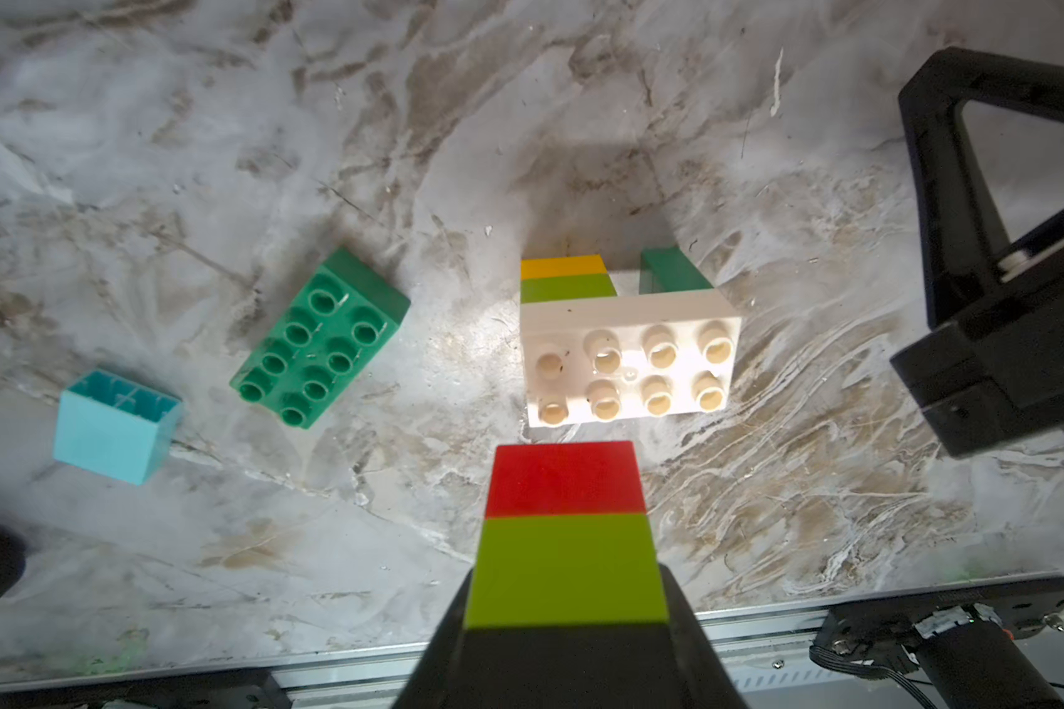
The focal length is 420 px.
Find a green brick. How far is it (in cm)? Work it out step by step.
Pixel: (342, 319)
Endpoints: (270, 409), (377, 275)
Size in pixels = sqrt((377 - 270)**2 + (409 - 275)**2) = 171 px
True size ~ 6.7 cm
Depth = focal length * true size / size in pixels = 420 * 6.7 / 171 = 16.5 cm
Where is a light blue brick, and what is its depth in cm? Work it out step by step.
Pixel: (116, 420)
Endpoints: (98, 473), (129, 380)
Size in pixels = sqrt((129 - 98)**2 + (473 - 380)**2) = 98 px
True size ~ 4.3 cm
Depth = focal length * true size / size in pixels = 420 * 4.3 / 98 = 18.4 cm
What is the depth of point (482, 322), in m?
0.179
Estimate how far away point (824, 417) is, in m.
0.224
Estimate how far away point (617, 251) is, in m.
0.169
